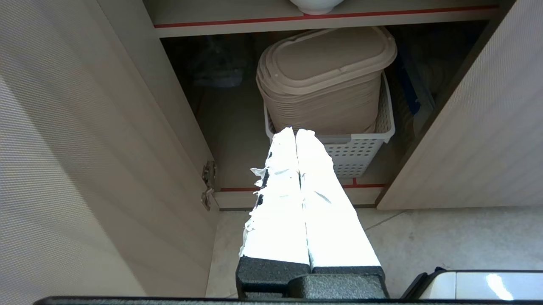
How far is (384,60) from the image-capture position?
0.47 m

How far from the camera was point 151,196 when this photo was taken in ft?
1.28

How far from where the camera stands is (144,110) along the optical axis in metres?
0.37

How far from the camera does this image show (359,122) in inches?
22.79

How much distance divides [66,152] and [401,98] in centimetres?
63.3

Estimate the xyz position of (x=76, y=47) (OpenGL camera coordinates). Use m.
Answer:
(-0.183, 0.102, -0.257)

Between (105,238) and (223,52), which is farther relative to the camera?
(223,52)

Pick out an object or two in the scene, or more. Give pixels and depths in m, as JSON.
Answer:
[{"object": "basket", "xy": [360, 150], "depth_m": 0.596}]

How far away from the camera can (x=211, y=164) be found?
2.120ft

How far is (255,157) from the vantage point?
765 mm

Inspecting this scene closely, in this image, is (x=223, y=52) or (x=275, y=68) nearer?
(x=275, y=68)

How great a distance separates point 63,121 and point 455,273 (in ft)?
1.82

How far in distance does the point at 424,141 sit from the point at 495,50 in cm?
17.5

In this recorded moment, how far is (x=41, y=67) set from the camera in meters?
0.22

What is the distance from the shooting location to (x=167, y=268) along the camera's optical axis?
44.4 cm

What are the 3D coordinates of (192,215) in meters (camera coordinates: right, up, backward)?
(-0.155, -0.117, -0.541)

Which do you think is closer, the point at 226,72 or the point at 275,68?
the point at 275,68

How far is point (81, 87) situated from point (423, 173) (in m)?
0.56
